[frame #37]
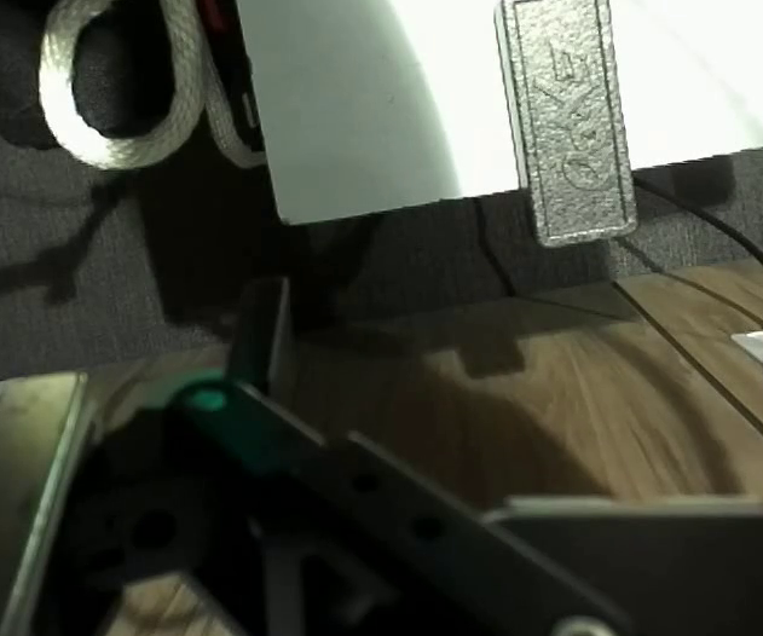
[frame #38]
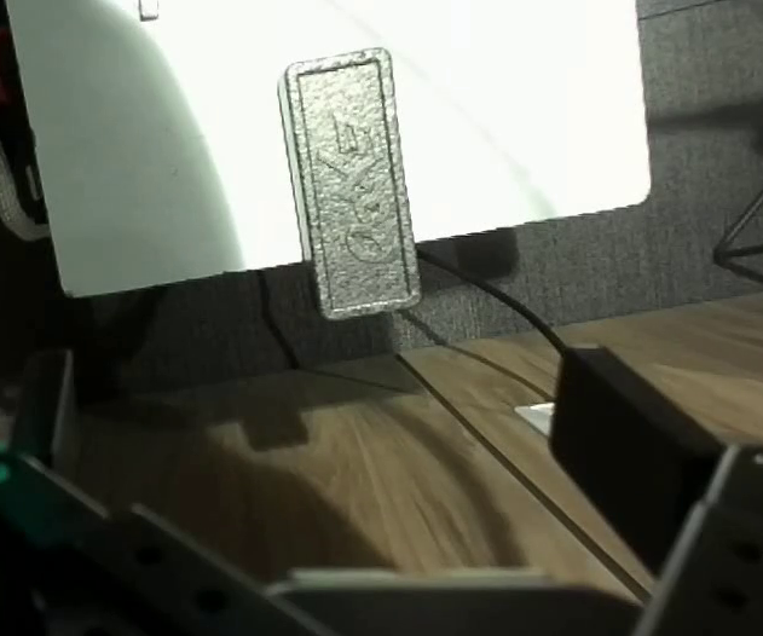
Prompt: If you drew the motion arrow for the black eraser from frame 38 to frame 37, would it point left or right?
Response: right

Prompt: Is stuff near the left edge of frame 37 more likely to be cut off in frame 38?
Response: yes

